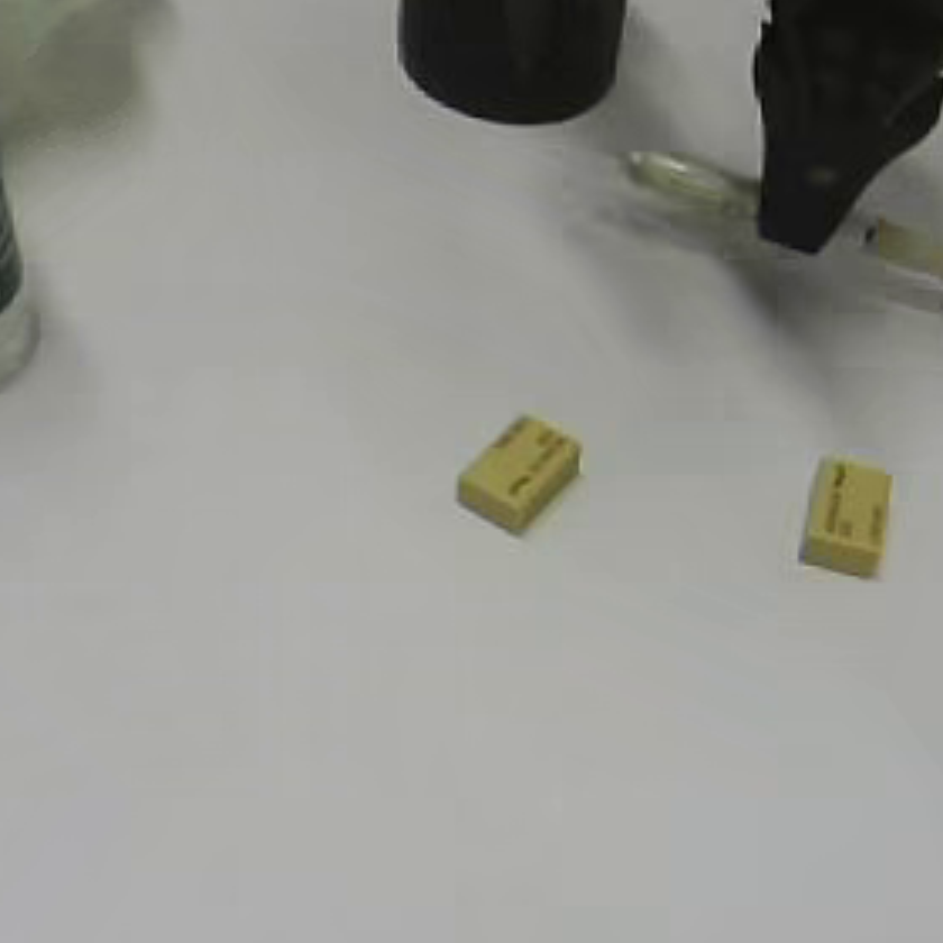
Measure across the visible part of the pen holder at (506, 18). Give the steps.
True size ≈ 7.4 cm
Edges: (402, 30), (621, 30)
Apparent size = 621 - 402 = 219 px
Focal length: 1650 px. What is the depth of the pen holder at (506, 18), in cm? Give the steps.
Distance from the camera = focal length × true size / apparent size = 1650 × 7.4 / 219 = 55.8 cm
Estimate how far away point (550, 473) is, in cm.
45.6
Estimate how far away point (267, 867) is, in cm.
38.4
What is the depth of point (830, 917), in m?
0.393
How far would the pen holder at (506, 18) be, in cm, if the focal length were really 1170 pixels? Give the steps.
Distance from the camera = focal length × true size / apparent size = 1170 × 7.4 / 219 = 39.5 cm
